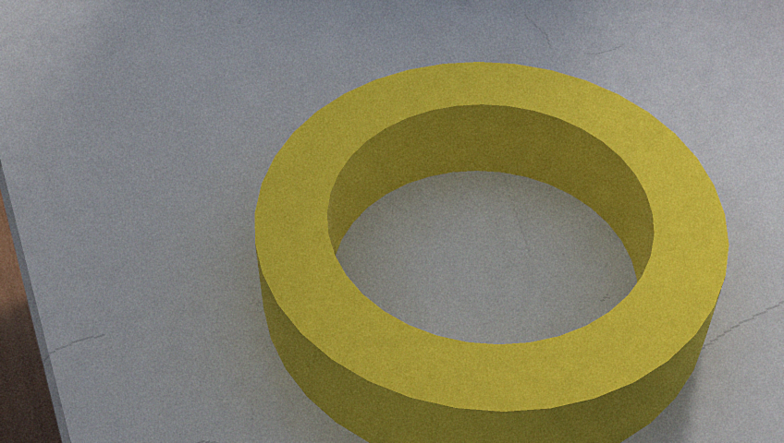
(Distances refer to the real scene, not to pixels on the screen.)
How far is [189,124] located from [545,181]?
0.331 ft

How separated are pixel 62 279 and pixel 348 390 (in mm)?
86

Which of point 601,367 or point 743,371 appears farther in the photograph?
point 743,371

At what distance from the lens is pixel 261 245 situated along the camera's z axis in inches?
10.64

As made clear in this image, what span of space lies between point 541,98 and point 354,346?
91mm

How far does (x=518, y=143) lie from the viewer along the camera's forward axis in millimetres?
311

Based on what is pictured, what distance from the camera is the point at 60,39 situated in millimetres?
359

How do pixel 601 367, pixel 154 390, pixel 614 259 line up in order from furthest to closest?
1. pixel 614 259
2. pixel 154 390
3. pixel 601 367

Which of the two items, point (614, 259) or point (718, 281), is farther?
point (614, 259)

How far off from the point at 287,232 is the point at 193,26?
0.378 feet

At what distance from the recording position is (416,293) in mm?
292

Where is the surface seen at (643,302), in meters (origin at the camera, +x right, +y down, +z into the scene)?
(0.055, 0.018, 0.259)

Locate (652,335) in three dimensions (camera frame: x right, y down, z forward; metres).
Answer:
(0.055, 0.024, 0.253)

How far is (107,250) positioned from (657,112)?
0.513 ft

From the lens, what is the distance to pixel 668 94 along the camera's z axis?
34.2cm

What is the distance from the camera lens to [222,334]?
0.929ft

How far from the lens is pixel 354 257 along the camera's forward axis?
0.983ft

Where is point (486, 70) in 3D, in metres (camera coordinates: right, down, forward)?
(0.025, -0.040, 0.312)

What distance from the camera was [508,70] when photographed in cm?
31.2

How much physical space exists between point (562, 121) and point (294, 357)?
9.2 centimetres

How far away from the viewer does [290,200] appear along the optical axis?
0.28 meters

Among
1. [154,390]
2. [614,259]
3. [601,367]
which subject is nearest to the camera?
[601,367]
